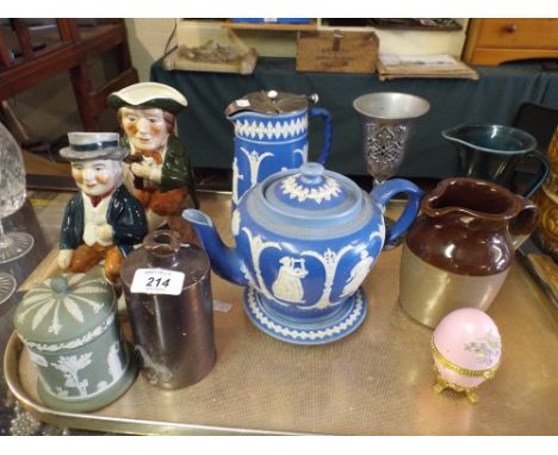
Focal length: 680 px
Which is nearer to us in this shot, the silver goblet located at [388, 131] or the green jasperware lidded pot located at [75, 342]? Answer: The green jasperware lidded pot.
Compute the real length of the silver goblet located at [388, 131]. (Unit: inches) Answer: 7.0 in.
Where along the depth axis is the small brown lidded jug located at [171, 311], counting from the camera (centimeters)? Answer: 57.6 cm.
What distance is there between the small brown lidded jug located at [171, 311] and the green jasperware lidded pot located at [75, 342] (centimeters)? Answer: 8.3 cm.
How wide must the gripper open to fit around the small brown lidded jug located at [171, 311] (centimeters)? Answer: 7.4 cm.
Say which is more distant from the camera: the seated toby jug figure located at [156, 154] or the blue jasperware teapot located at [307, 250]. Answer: The seated toby jug figure.
